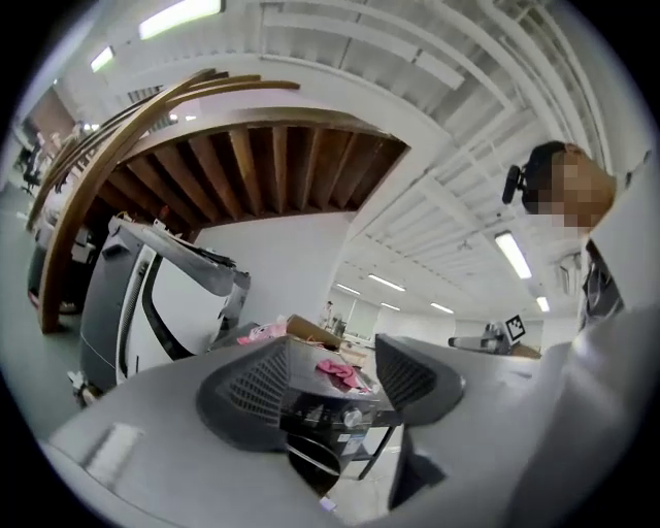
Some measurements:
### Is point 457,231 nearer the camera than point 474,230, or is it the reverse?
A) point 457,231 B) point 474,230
B

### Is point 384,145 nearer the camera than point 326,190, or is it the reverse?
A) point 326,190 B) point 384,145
B

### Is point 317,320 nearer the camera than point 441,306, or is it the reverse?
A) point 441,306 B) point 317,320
B

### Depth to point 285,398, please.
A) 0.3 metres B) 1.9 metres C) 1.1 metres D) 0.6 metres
A

